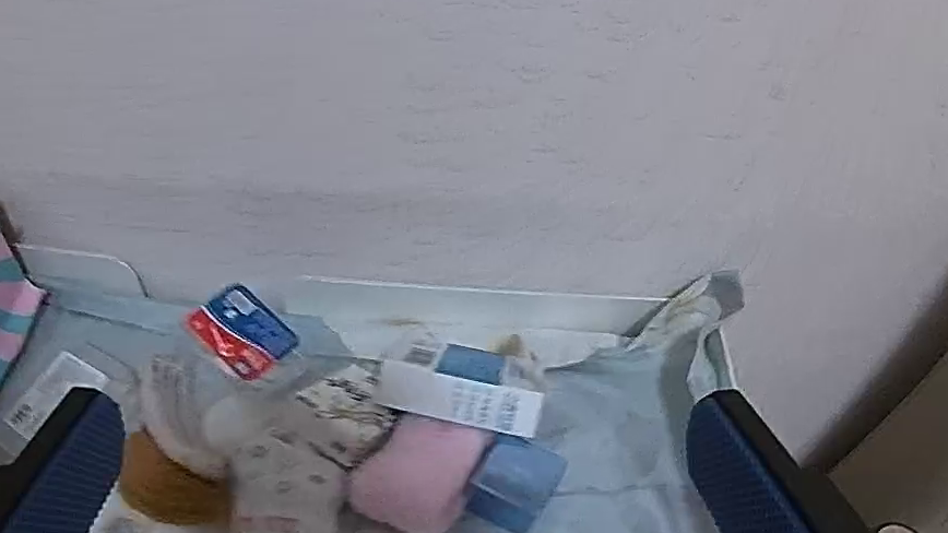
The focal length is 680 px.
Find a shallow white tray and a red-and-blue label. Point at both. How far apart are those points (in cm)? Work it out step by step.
Shallow white tray: at (492, 307), depth: about 37.0 cm
Red-and-blue label: at (243, 330), depth: about 37.5 cm
Gap in the image plane: about 14.3 cm
Depth gap = 37.5 - 37.0 = 0.5 cm
Total distance = sqrt(gap in the image plane^2 + depth gap^2) = sqrt(14.3^2 + 0.5^2) = 14.3 cm
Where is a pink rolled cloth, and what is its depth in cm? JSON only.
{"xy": [417, 477], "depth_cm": 30.4}
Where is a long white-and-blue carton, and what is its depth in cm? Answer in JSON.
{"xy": [466, 390], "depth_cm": 32.2}
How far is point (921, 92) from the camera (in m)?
0.26
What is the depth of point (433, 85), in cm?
29.1
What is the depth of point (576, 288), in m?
0.36
